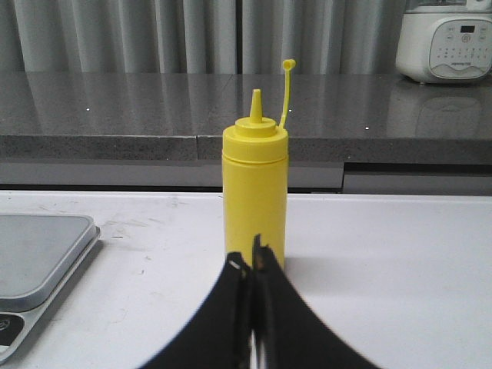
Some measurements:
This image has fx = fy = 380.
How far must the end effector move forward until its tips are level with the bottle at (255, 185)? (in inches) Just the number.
8.3
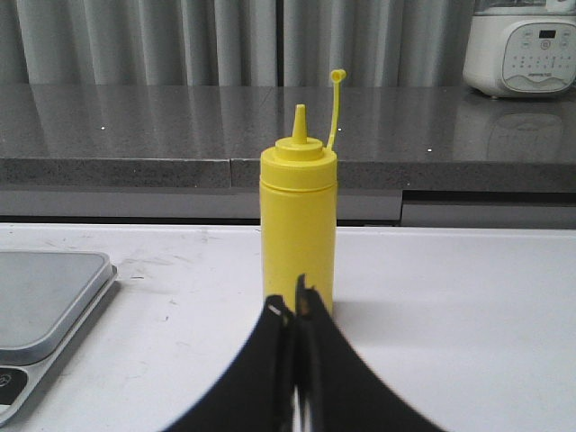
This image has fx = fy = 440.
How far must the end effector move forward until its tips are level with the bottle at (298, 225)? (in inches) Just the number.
8.3
